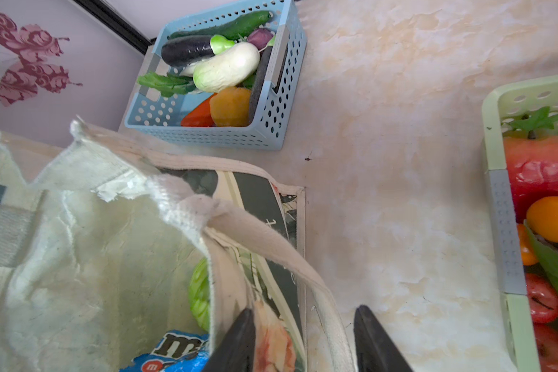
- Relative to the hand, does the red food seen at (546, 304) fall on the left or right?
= right
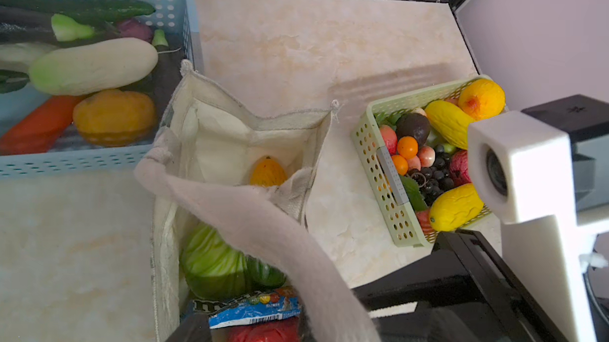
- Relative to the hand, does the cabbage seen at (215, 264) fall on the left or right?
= left
